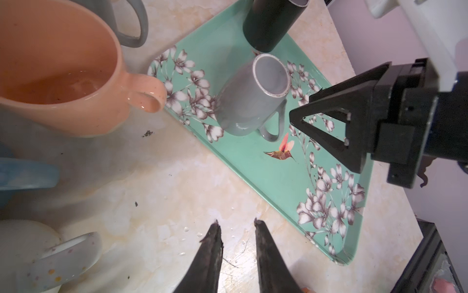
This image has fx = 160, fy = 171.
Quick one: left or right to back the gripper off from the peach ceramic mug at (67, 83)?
Right
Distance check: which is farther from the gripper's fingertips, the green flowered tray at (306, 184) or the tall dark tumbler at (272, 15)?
The tall dark tumbler
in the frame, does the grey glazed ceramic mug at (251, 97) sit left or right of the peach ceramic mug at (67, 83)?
Right
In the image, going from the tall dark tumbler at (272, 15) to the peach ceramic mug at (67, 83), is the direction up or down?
Down
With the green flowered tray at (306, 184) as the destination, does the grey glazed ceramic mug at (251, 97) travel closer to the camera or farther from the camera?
Farther
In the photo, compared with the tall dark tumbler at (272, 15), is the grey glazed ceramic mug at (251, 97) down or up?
Down
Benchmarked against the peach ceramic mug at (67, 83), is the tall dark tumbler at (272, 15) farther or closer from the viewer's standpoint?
Farther
